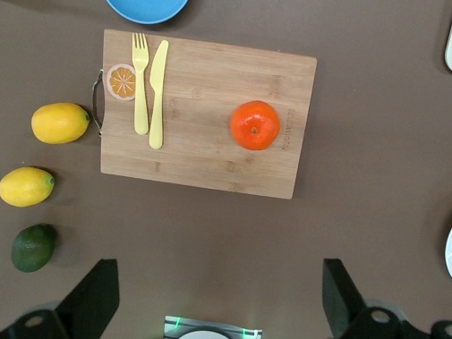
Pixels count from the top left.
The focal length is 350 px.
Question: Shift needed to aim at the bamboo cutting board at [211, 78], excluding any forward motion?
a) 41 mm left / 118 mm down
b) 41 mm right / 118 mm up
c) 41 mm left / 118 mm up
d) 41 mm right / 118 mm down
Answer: c) 41 mm left / 118 mm up

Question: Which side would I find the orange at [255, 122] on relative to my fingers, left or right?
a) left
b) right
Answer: b) right

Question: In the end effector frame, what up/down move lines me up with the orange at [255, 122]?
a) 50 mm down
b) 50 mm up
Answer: b) 50 mm up

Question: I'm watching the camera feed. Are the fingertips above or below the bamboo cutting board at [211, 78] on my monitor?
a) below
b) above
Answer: a) below

